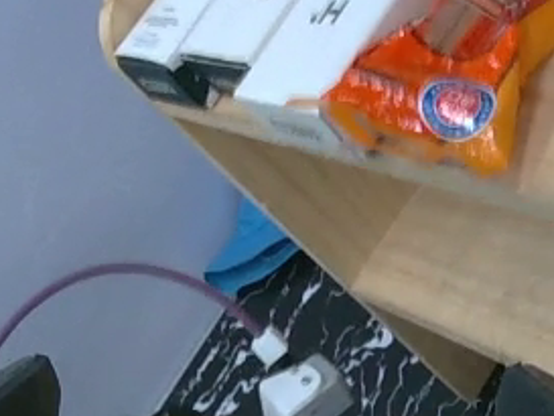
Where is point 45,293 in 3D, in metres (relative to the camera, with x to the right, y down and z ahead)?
(-0.263, 0.097, 0.897)

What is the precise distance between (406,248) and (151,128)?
18.01 inches

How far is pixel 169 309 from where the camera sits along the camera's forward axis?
1002 mm

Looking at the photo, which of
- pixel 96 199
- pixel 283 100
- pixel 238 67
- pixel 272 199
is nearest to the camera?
pixel 283 100

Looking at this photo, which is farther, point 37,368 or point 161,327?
point 161,327

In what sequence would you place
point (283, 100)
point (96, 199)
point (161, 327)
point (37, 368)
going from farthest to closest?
point (161, 327) > point (96, 199) > point (283, 100) > point (37, 368)

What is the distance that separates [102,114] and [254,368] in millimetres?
332

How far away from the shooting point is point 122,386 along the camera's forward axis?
38.69 inches

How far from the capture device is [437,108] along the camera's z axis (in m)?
0.27

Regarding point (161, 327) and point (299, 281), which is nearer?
point (299, 281)

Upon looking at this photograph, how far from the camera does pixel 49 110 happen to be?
86.1cm

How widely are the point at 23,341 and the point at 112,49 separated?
55.9 centimetres

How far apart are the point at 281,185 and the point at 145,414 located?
0.55 m

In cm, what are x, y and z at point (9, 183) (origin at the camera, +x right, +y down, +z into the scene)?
(-28.5, -2.5, 85.0)

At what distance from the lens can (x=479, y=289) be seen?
0.51 metres

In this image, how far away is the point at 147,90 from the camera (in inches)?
16.98

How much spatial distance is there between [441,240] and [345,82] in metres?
0.29

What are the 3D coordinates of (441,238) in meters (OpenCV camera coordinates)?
(0.114, 0.022, 0.553)

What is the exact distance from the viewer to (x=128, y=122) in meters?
0.92

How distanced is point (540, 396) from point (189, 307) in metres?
0.92

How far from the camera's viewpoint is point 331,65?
298 mm

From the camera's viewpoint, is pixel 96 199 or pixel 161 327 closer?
pixel 96 199

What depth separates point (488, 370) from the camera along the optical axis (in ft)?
2.32
